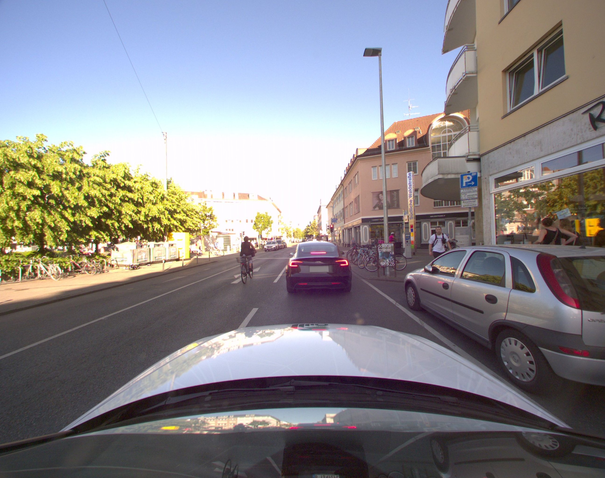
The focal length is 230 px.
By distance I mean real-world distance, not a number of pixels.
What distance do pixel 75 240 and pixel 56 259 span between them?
57.5 inches

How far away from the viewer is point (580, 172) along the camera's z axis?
228 inches

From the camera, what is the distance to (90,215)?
1174 cm

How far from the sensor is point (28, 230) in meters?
10.2

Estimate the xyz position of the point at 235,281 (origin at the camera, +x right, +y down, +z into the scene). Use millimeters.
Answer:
(-2717, 1629, 8596)

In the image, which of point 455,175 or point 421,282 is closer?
point 421,282

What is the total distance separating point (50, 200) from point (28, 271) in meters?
3.38

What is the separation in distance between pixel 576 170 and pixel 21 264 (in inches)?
792

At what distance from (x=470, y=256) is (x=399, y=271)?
6.75 metres

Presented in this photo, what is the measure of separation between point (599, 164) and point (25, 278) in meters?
20.1

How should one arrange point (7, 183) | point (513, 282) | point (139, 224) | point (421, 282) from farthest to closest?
point (139, 224) → point (7, 183) → point (421, 282) → point (513, 282)

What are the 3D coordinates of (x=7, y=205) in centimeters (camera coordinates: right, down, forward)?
(-1210, -128, 916)

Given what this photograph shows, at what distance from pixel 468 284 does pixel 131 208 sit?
18.0 metres

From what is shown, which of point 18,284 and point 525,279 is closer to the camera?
point 525,279

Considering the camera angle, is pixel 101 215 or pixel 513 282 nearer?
pixel 513 282

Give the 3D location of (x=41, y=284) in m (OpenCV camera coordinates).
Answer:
(-10.90, 1.91, 9.31)

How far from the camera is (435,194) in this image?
12.5 m

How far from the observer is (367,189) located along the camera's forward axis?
2712 cm

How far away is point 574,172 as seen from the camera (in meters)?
5.66

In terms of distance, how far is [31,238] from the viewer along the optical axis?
10098mm

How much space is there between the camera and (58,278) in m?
10.9

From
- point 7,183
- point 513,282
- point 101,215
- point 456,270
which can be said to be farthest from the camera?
point 101,215

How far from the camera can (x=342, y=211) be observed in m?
42.1
